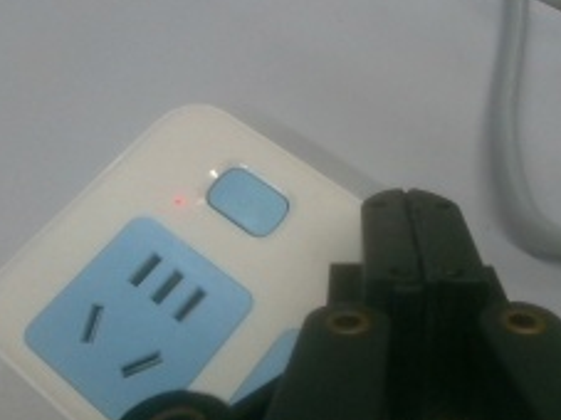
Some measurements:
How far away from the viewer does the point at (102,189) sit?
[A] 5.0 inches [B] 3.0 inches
A
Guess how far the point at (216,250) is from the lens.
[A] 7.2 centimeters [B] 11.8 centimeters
B
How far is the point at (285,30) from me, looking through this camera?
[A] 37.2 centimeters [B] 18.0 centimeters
B
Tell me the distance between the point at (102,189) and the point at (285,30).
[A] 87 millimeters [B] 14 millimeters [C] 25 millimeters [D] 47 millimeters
A
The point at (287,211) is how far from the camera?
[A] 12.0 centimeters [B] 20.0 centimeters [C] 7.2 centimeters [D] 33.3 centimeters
A
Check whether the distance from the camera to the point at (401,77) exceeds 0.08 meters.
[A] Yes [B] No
A
